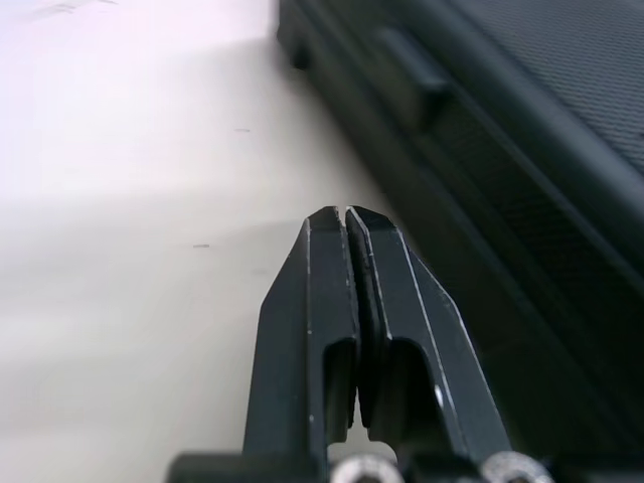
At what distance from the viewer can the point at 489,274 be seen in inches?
3.50

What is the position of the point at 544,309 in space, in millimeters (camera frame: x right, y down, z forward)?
(44, 14, 78)

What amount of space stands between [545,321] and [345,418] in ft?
0.147

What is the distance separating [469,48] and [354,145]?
0.053 metres

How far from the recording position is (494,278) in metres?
0.088

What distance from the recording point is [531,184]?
0.260ft

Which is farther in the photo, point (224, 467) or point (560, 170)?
point (560, 170)

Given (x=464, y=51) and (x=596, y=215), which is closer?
(x=596, y=215)

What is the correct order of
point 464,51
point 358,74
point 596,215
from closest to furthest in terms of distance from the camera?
point 596,215
point 464,51
point 358,74

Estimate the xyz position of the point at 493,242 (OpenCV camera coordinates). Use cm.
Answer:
(3.9, 0.0, 8.9)

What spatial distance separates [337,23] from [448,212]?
0.265 feet

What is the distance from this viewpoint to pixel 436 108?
0.331 ft

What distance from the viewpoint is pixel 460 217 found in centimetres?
9.7

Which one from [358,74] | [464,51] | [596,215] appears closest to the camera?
[596,215]

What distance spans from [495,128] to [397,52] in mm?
36

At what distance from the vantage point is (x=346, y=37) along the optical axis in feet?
0.432

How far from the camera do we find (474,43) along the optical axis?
0.314 ft

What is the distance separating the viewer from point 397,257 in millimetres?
69

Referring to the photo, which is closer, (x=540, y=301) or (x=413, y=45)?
(x=540, y=301)

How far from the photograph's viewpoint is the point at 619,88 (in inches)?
3.61

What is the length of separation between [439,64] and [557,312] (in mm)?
65

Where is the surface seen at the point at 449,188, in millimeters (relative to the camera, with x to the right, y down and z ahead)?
(33, -13, 101)
